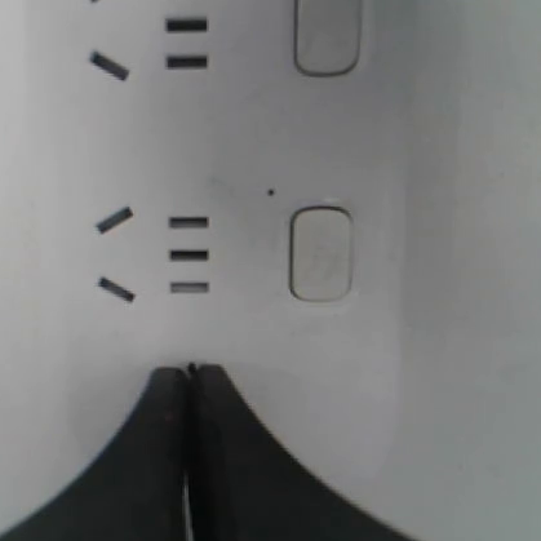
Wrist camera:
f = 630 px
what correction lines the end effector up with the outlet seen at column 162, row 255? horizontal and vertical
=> Centering the claw on the outlet seen at column 162, row 255 means moving it 0.6 cm left and 3.1 cm up.
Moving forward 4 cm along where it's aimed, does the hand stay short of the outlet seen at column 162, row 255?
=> no
